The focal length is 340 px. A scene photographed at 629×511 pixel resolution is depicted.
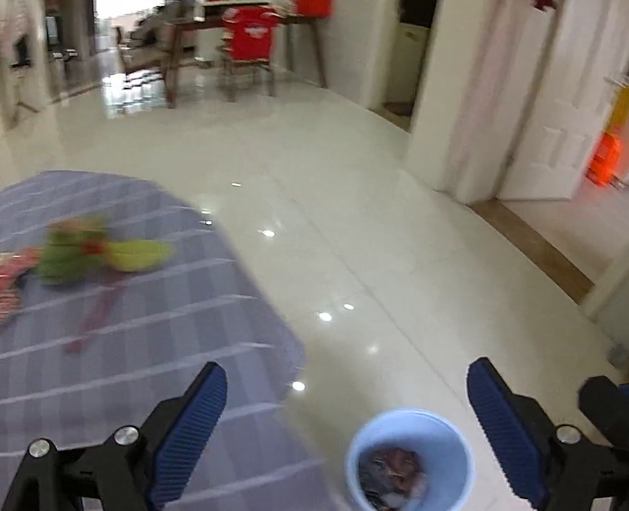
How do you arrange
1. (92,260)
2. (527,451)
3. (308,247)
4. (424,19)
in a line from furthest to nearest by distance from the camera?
(424,19) → (308,247) → (92,260) → (527,451)

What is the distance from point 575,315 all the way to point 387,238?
89.7 cm

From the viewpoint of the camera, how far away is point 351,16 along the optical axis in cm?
229.9

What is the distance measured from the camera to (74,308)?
0.18m

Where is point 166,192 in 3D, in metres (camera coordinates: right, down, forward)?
(-0.135, -0.057, 0.287)

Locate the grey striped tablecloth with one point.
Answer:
[64, 412]

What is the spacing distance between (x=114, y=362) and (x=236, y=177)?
1581 millimetres

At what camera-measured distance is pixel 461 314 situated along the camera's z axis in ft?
3.60

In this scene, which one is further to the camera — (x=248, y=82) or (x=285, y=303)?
(x=248, y=82)

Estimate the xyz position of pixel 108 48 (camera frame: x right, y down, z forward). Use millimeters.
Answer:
(-2922, -2870, 3448)

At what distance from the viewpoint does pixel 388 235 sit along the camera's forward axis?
54.63 inches

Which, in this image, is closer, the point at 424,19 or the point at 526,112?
the point at 526,112

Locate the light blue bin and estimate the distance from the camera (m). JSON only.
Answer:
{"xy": [410, 469], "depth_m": 0.644}

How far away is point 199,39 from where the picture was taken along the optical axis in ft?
10.93

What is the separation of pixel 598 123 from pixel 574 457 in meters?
2.35

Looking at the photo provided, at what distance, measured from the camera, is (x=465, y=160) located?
151.0 centimetres

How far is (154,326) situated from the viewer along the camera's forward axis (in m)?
0.18

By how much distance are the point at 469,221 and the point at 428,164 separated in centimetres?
37.5

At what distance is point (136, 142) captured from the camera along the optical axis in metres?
1.97
